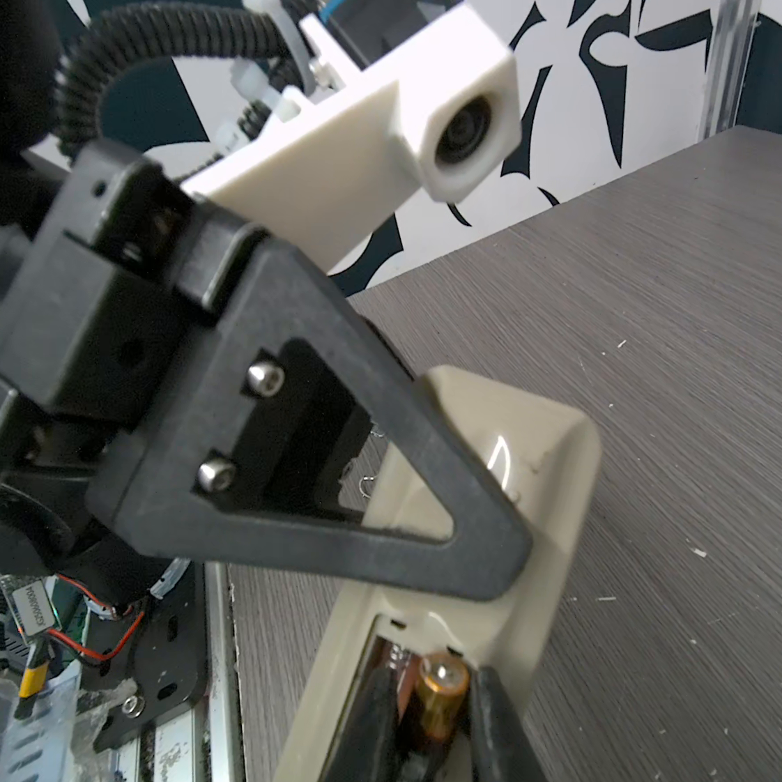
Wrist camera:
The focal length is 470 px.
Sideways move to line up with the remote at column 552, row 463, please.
Around 2.6 cm to the right.
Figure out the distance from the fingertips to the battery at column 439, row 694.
Close to 0.4 cm.
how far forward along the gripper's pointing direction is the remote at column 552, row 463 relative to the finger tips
2.5 cm or so.
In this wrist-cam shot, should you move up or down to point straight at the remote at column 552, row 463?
It has to go up to point at the remote at column 552, row 463.
